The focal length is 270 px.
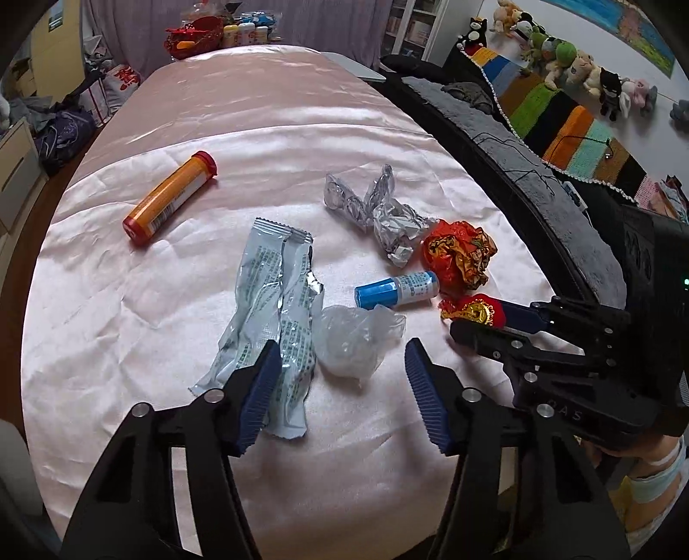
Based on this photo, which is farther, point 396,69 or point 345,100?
point 396,69

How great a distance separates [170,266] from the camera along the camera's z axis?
0.163 meters

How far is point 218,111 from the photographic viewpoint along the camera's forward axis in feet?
0.951

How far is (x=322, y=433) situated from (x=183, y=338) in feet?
0.332

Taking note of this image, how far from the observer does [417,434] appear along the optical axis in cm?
13.4

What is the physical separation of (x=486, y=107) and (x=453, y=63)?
54.7 centimetres

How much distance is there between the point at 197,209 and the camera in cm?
19.3

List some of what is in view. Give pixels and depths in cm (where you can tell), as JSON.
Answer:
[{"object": "crumpled red-and-gold wrapper", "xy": [458, 254], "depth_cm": 16.9}, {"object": "crumpled clear plastic film", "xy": [353, 340]}, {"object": "torn silver-blue foil sachet", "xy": [271, 310], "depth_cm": 13.6}, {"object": "pink satin-covered table", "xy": [128, 301], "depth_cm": 14.1}]

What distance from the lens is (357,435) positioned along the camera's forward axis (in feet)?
0.428

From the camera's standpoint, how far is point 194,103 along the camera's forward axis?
1.004 ft

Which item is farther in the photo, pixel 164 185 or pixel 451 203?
pixel 451 203

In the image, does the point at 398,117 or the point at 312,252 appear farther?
the point at 398,117

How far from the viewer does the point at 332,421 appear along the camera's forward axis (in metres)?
0.133

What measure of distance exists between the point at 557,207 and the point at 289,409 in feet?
3.394

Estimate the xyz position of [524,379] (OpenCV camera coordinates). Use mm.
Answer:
(81, 46, 94)

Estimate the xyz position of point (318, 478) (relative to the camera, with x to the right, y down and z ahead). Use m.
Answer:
(-0.015, 0.109, 0.113)

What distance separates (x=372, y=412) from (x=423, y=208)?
185mm

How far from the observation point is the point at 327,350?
132 millimetres
